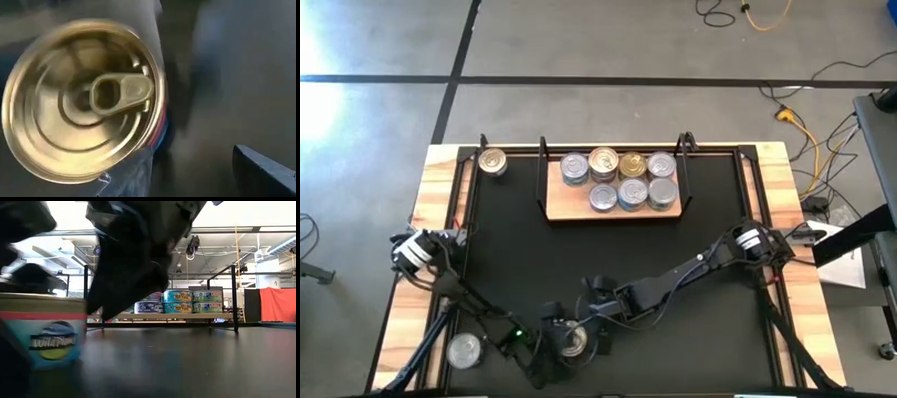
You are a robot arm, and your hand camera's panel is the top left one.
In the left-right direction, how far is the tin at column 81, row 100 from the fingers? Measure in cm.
Left: 6.6 cm.
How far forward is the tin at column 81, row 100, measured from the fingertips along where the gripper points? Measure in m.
0.031 m.
